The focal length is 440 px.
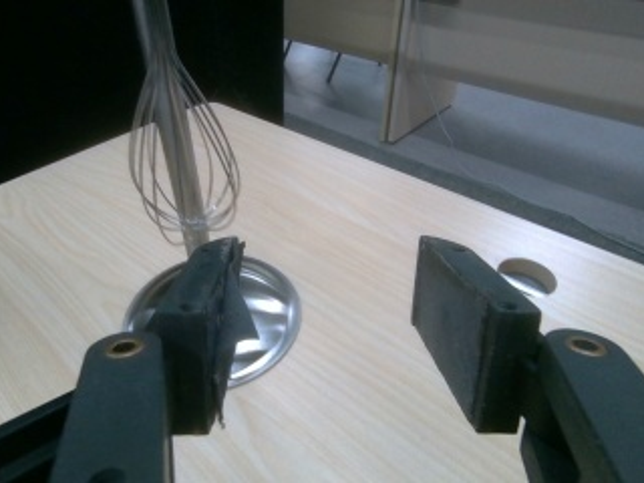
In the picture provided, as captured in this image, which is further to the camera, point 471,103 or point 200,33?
point 471,103

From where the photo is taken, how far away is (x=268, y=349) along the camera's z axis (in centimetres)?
32.5

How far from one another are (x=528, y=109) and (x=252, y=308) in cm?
198.2

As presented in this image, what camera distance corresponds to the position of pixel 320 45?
5.577 ft

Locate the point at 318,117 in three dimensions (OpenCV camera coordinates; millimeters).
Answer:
(-16, -532, 1883)

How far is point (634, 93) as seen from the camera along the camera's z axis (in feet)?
3.969

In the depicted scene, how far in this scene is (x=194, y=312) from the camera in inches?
2.72

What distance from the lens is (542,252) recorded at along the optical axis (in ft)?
1.396

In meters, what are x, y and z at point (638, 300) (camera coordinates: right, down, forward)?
(0.263, 0.049, 0.383)

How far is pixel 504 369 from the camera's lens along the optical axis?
7.5cm

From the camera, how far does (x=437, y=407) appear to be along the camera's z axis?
0.302m

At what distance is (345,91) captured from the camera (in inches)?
82.10

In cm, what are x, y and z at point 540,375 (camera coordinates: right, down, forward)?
(3.4, 2.1, 7.0)

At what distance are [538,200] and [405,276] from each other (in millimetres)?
1239

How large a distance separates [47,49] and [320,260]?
1.017m

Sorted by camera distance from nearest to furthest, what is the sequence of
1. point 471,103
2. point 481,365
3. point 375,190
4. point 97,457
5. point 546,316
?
point 97,457 < point 481,365 < point 546,316 < point 375,190 < point 471,103

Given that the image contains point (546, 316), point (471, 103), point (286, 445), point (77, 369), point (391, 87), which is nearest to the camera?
point (286, 445)

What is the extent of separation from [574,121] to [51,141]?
194.1 cm

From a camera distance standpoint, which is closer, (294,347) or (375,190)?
(294,347)

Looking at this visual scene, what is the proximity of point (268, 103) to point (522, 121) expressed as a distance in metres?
1.159

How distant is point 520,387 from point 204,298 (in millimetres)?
55

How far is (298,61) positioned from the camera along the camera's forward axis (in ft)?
7.817

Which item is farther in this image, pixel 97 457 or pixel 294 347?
pixel 294 347
